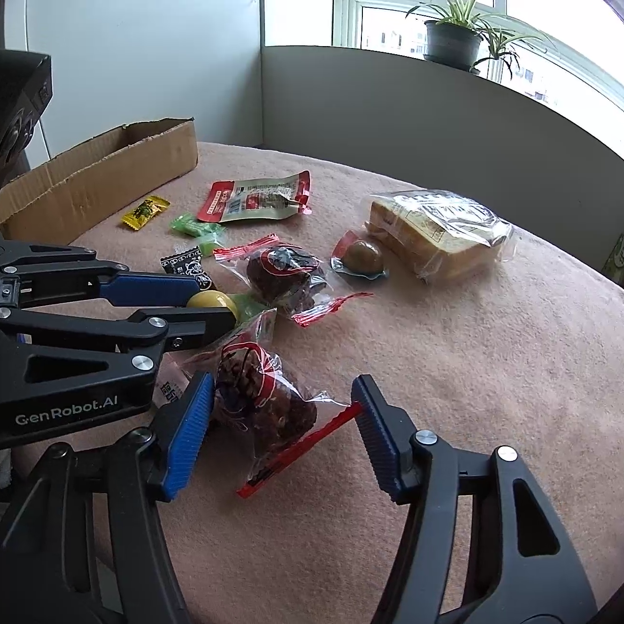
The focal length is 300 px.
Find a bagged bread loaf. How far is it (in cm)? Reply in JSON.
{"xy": [445, 234], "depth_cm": 17.0}
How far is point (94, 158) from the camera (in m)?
0.336
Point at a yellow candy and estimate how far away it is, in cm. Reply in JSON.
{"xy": [207, 297], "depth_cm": 15.5}
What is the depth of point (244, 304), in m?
0.165
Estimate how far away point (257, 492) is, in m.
0.102
